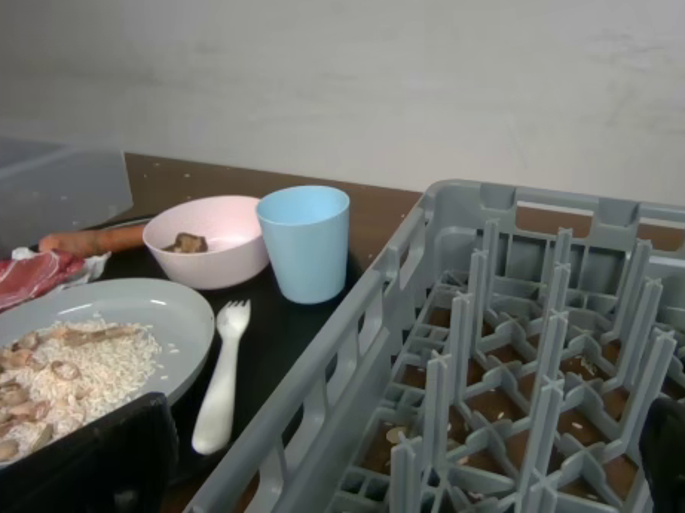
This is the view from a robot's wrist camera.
(1) If the small white bowl at x=219, y=217 were pushed sideways toward the image's nearest edge, would it go right or left?
A. right B. left
Solution: B.
(2) Should a planner that only sees the left half of the picture be able to grasp the small white bowl at x=219, y=217?
A. yes B. no
Solution: A.
(3) Quick one, camera's view: which side of the light blue cup is closer to the gripper, right or left?
A. left B. right
Solution: B.
